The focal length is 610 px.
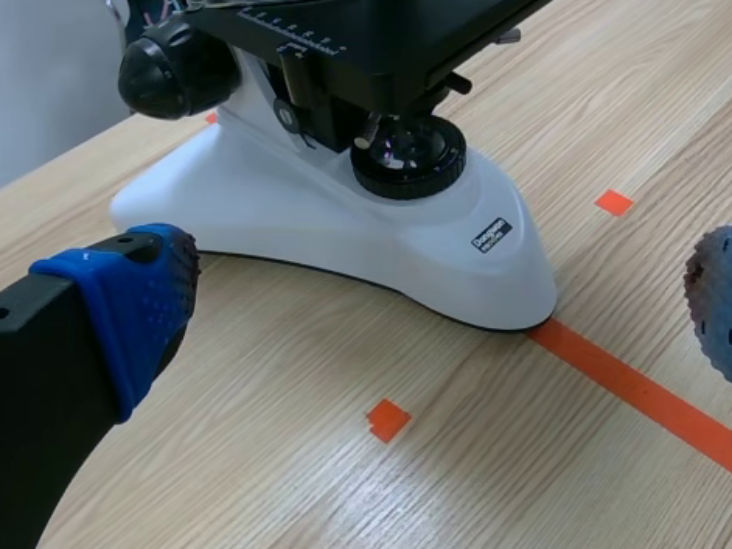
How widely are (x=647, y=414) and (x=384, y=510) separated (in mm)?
142

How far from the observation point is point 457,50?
22.8cm

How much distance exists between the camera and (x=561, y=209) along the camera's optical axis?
1.348 ft

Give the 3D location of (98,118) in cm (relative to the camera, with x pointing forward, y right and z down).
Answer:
(146.8, -63.6, -37.1)

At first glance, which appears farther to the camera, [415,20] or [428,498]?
[428,498]

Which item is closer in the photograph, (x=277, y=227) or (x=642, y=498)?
(x=642, y=498)

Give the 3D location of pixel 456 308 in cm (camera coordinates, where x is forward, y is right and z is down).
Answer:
(33.7, 5.0, 1.9)

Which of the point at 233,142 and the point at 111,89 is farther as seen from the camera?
the point at 111,89

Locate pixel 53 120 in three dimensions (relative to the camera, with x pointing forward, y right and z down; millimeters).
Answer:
(1380, -697, -345)

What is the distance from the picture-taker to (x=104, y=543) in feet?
1.01

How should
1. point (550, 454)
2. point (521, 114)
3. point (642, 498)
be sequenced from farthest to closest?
point (521, 114)
point (550, 454)
point (642, 498)

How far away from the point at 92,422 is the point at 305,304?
0.30 meters

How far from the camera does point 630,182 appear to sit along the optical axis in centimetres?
41.7

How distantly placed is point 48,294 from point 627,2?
25.20 inches

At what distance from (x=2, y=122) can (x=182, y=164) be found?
1.12 meters

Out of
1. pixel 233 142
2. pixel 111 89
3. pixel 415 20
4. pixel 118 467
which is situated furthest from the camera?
pixel 111 89

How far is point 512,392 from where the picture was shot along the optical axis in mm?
327

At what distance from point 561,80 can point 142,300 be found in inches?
19.18

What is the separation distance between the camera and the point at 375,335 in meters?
0.36

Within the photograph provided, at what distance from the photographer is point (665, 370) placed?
321mm

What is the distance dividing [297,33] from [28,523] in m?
0.20

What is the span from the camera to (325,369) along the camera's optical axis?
1.164ft

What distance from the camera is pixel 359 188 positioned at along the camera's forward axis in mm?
341
